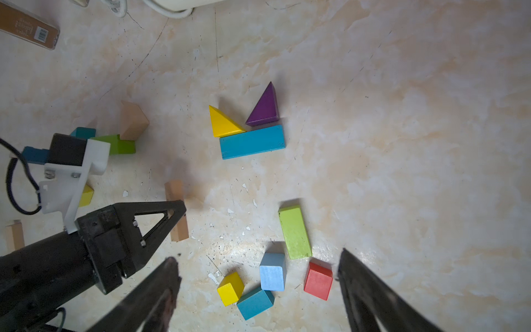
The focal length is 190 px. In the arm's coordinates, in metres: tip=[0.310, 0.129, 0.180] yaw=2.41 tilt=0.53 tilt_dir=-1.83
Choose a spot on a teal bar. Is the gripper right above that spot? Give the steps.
Teal bar: pixel (264, 140)
Going straight down, the gripper lands at: (292, 201)
Gap right in the image ~ -0.036 m
Gap up in the image ~ 0.078 m
Image right, in the arm's axes = (cos(yaw), sin(yaw)) = (cos(2.41), sin(2.41)) = (-0.744, 0.668)
Image up, in the arm's axes = (-sin(yaw), cos(yaw)) = (-0.668, -0.744)
Move = gap right * image right + gap up * image up = -0.036 * (-0.744, 0.668) + 0.078 * (-0.668, -0.744) = (-0.025, -0.082) m
Goal = tip + move = (0.310, 0.129) + (-0.025, -0.082) = (0.285, 0.047) m
Distance to move = sqrt((-0.025)**2 + (-0.082)**2) = 0.086 m
Lined up (within 0.02 m)? 0.086 >= 0.02, so no
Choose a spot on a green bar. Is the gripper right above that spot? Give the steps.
Green bar: pixel (290, 215)
Going straight down, the gripper lands at: (292, 201)
Gap right in the image ~ -0.002 m
Gap up in the image ~ -0.015 m
Image right, in the arm's axes = (cos(yaw), sin(yaw)) = (cos(2.41), sin(2.41)) = (-0.744, 0.668)
Image up, in the arm's axes = (-sin(yaw), cos(yaw)) = (-0.668, -0.744)
Move = gap right * image right + gap up * image up = -0.002 * (-0.744, 0.668) + (-0.015) * (-0.668, -0.744) = (0.012, 0.010) m
Goal = tip + move = (0.310, 0.129) + (0.012, 0.010) = (0.322, 0.139) m
Distance to move = sqrt(0.012**2 + 0.010**2) = 0.016 m
Lined up (within 0.02 m)? 0.016 < 0.02, so yes
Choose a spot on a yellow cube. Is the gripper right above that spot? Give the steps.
Yellow cube: pixel (231, 286)
Going straight down, the gripper lands at: (292, 201)
Gap right in the image ~ -0.082 m
Gap up in the image ~ -0.111 m
Image right, in the arm's axes = (cos(yaw), sin(yaw)) = (cos(2.41), sin(2.41)) = (-0.744, 0.668)
Image up, in the arm's axes = (-sin(yaw), cos(yaw)) = (-0.668, -0.744)
Move = gap right * image right + gap up * image up = -0.082 * (-0.744, 0.668) + (-0.111) * (-0.668, -0.744) = (0.135, 0.028) m
Goal = tip + move = (0.310, 0.129) + (0.135, 0.028) = (0.445, 0.157) m
Distance to move = sqrt(0.135**2 + 0.028**2) = 0.138 m
Lined up (within 0.02 m)? 0.138 >= 0.02, so no
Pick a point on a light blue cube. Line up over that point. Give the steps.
Light blue cube: pixel (273, 261)
Going straight down, the gripper lands at: (292, 201)
Gap right in the image ~ -0.023 m
Gap up in the image ~ -0.073 m
Image right, in the arm's axes = (cos(yaw), sin(yaw)) = (cos(2.41), sin(2.41)) = (-0.744, 0.668)
Image up, in the arm's axes = (-sin(yaw), cos(yaw)) = (-0.668, -0.744)
Move = gap right * image right + gap up * image up = -0.023 * (-0.744, 0.668) + (-0.073) * (-0.668, -0.744) = (0.066, 0.039) m
Goal = tip + move = (0.310, 0.129) + (0.066, 0.039) = (0.376, 0.168) m
Distance to move = sqrt(0.066**2 + 0.039**2) = 0.077 m
Lined up before moving (within 0.02 m)? 0.077 >= 0.02, so no
